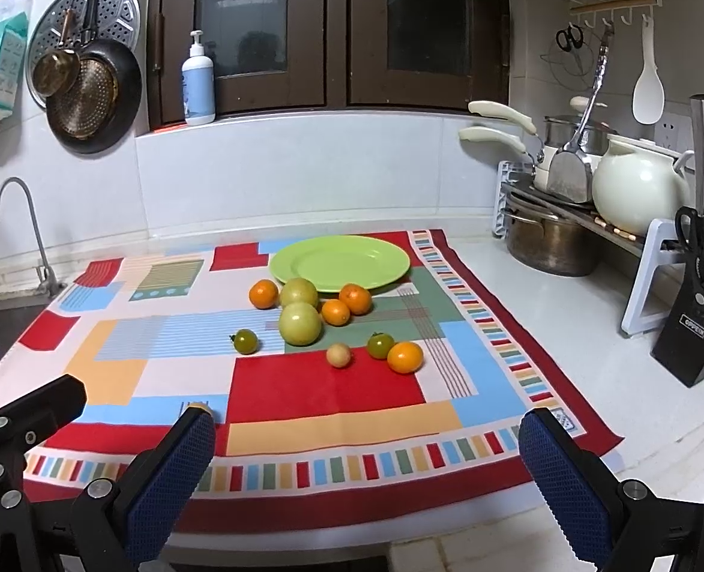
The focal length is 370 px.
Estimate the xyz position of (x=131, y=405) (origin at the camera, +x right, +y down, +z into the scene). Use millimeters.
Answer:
(-230, 120, 318)

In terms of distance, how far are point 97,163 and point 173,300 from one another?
1.184 feet

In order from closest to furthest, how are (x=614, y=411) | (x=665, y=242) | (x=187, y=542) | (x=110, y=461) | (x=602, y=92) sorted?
1. (x=187, y=542)
2. (x=110, y=461)
3. (x=614, y=411)
4. (x=665, y=242)
5. (x=602, y=92)

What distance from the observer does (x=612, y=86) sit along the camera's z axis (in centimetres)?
46.7

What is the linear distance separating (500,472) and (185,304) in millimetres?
463

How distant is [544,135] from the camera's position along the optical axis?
62.9 centimetres

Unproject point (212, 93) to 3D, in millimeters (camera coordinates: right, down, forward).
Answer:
(-264, -362, 593)

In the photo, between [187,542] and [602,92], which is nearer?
[187,542]

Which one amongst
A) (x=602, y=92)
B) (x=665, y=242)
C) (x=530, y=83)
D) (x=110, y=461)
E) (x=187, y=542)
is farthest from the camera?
(x=530, y=83)

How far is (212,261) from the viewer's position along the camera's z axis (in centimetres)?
64.5

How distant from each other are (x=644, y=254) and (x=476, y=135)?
39.1 cm

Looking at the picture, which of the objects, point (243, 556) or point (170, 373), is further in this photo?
point (170, 373)

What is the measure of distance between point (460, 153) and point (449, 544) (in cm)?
67.2

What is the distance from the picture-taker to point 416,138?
2.168 feet

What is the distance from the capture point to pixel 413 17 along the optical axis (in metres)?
0.607

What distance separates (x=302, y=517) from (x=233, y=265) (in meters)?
0.481

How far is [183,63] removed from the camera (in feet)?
1.914

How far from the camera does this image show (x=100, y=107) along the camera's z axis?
1.625 feet

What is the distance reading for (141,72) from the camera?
51.1 cm

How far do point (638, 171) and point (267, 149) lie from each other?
0.599 meters

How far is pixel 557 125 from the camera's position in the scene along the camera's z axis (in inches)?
21.02

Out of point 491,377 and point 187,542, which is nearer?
point 187,542

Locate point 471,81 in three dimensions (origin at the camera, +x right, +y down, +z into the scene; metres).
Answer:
(0.251, -0.441, 0.678)
